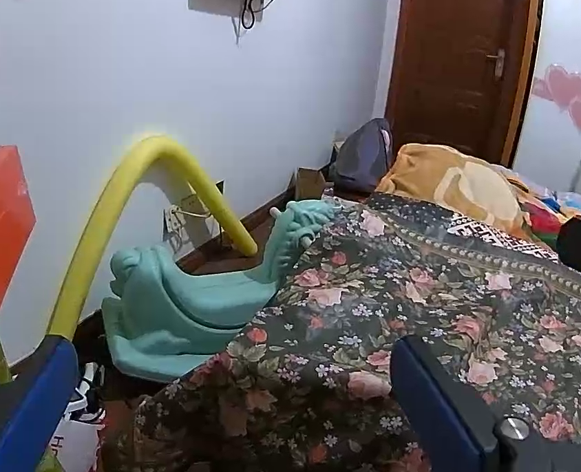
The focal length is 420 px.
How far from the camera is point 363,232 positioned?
0.772 meters

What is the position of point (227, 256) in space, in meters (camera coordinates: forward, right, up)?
(1.558, -0.233, -0.078)

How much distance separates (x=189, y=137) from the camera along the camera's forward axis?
1215mm

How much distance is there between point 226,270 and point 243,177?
369 mm

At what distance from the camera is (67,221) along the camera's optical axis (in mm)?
877

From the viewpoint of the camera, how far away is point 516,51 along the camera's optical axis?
2.495 m

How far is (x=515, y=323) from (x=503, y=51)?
8.732 feet

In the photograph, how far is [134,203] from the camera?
42.51 inches

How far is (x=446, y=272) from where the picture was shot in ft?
2.459

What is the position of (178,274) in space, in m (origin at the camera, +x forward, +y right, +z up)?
(0.944, -0.255, -0.090)

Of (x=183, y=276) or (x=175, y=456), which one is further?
(x=183, y=276)

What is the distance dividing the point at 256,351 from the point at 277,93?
1.365 meters

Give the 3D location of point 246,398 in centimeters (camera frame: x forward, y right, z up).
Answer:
(46.4, -4.7, -18.9)

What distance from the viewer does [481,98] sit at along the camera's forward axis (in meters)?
2.739

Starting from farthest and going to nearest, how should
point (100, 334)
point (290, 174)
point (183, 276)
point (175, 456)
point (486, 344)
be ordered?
point (290, 174) → point (100, 334) → point (183, 276) → point (486, 344) → point (175, 456)

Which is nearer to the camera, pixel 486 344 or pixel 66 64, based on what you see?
pixel 486 344

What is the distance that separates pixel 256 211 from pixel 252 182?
160 millimetres

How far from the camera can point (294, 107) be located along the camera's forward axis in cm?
183.8

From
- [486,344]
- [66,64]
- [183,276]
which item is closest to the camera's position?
[486,344]

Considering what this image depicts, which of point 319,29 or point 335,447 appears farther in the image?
point 319,29

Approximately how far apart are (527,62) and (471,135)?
0.913 m

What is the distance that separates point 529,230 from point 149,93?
98.2 cm

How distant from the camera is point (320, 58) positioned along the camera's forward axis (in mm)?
1915
